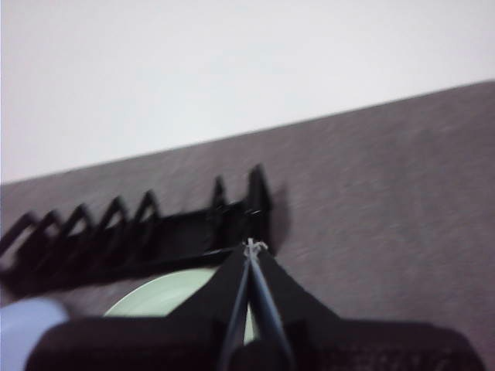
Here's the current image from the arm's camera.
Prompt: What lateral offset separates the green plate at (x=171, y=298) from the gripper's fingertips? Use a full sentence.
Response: The left-right offset of the green plate at (x=171, y=298) with respect to the end effector is 103 mm to the left.

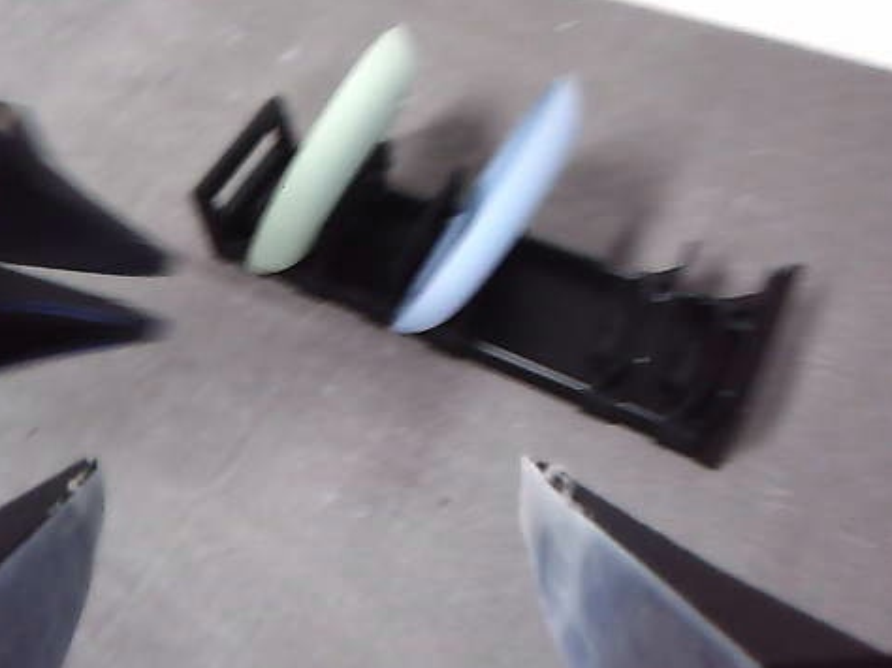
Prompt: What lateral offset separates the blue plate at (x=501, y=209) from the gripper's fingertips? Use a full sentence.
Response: The left-right offset of the blue plate at (x=501, y=209) with respect to the end effector is 97 mm to the right.

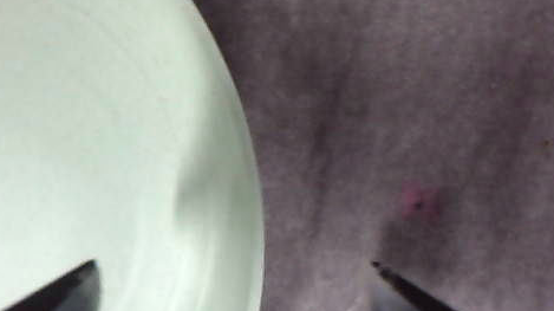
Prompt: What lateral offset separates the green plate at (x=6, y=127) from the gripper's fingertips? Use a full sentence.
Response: The left-right offset of the green plate at (x=6, y=127) with respect to the end effector is 78 mm to the left.

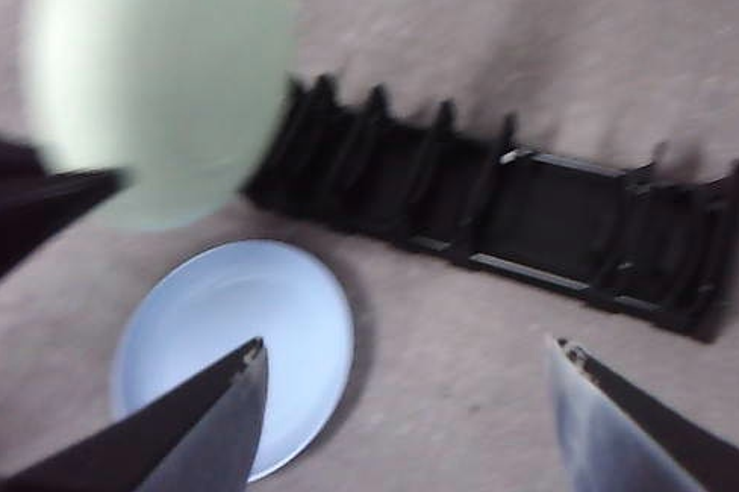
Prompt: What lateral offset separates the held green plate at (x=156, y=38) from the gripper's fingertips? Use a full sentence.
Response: The left-right offset of the held green plate at (x=156, y=38) with respect to the end effector is 133 mm to the left.

